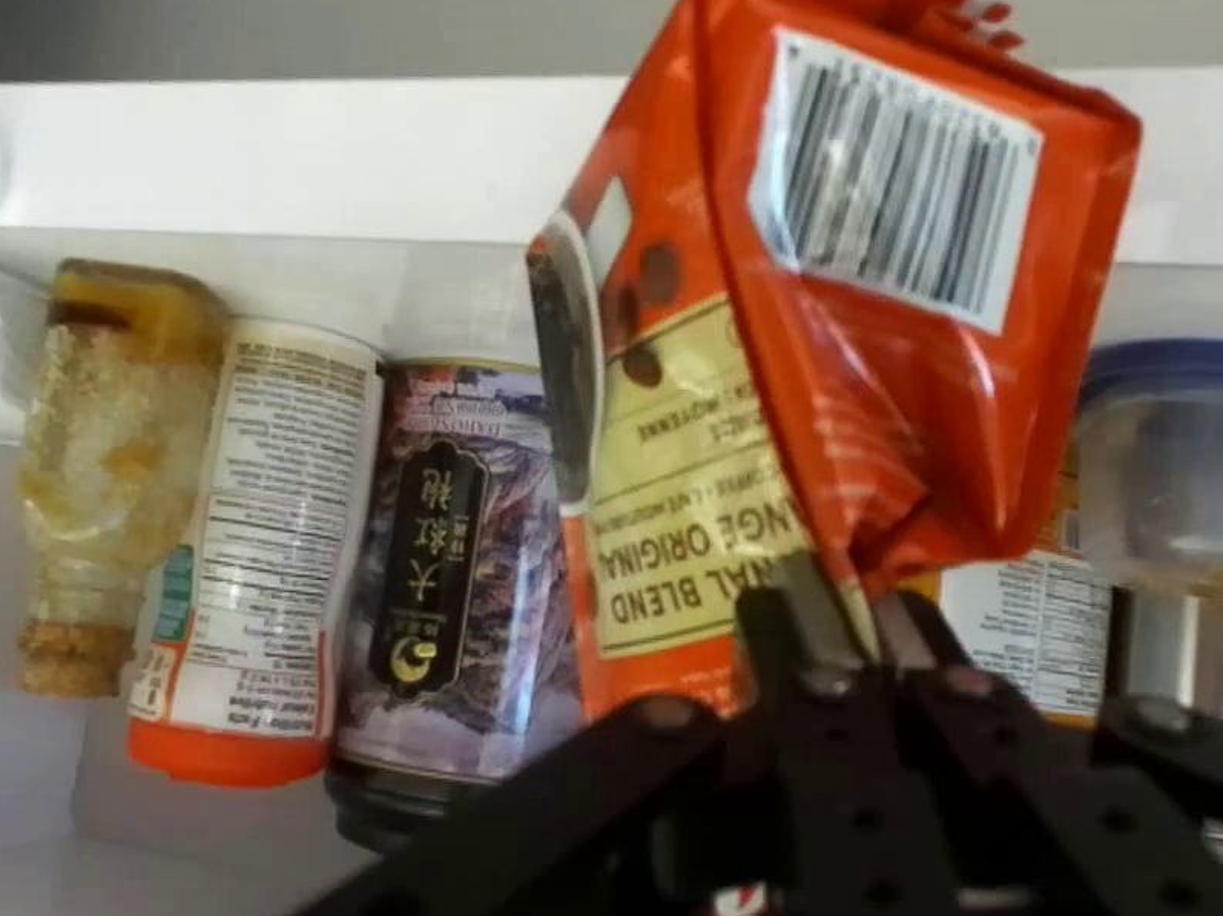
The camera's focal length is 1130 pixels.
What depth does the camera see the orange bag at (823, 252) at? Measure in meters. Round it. 0.15m.
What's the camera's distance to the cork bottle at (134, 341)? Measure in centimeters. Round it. 31cm.
